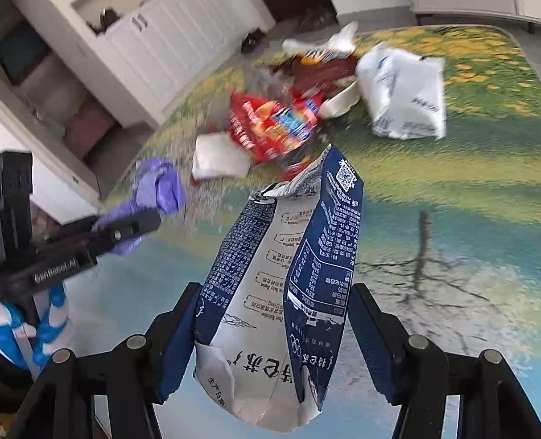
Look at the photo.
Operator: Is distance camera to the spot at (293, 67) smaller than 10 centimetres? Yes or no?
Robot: no
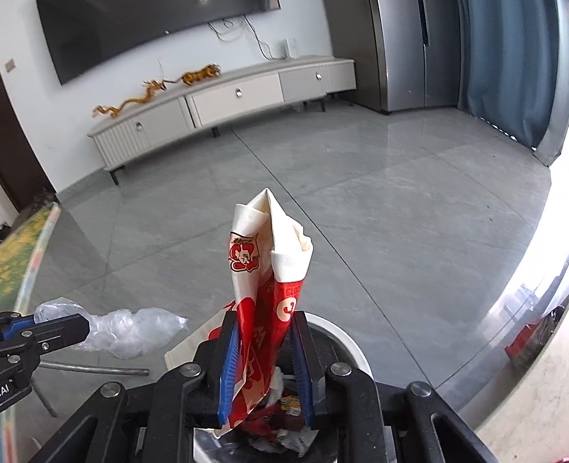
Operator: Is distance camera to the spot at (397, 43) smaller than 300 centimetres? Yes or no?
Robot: yes
